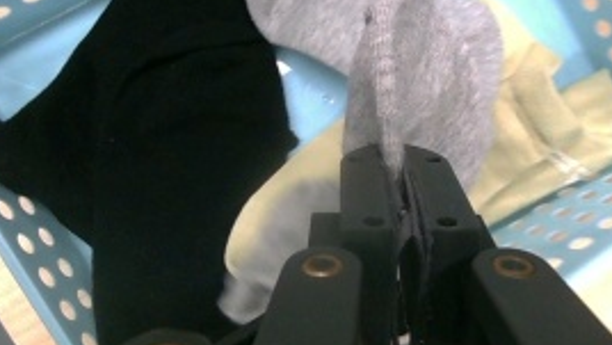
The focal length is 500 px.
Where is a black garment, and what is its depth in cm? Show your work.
Position in the image: (145, 145)
Edges: (63, 223), (277, 71)
Size in the image = √((277 − 63)² + (223 − 71)²) = 262 px
Actual size ≈ 11.4 cm
Distance from the camera = focal length × actual size / size in the image = 500 × 11.4 / 262 = 21.8 cm
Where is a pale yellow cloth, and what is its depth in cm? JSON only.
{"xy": [556, 145], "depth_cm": 22.8}
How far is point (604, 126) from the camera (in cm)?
24.7
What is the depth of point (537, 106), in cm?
23.3
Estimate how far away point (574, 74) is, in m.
0.263
